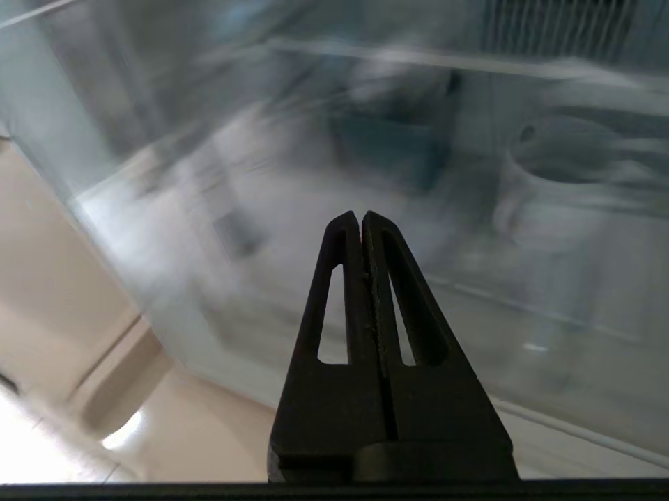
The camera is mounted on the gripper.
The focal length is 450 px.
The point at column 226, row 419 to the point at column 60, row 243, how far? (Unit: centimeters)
32 cm
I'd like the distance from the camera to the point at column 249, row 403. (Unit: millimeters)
342 mm
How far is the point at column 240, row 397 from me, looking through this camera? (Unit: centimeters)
35 cm
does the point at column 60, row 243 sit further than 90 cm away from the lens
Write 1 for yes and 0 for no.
0
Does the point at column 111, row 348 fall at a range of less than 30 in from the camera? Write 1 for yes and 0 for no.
1
